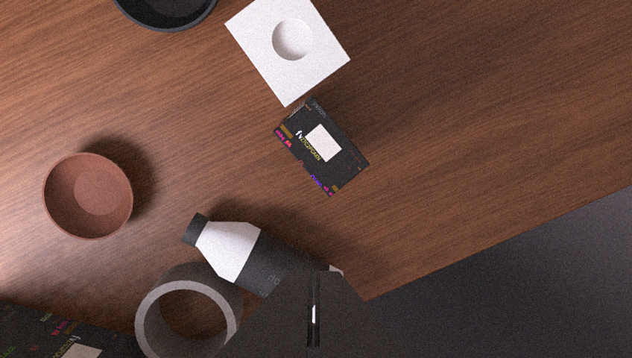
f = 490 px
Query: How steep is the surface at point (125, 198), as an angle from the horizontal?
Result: 39 deg
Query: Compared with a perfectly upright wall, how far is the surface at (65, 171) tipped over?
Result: 42 deg
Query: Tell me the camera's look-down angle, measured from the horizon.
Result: 79 deg
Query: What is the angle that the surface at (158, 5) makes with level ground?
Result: 0 deg
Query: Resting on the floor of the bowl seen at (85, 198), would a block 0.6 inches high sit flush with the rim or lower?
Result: yep
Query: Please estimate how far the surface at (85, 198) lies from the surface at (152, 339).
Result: 5.8 inches
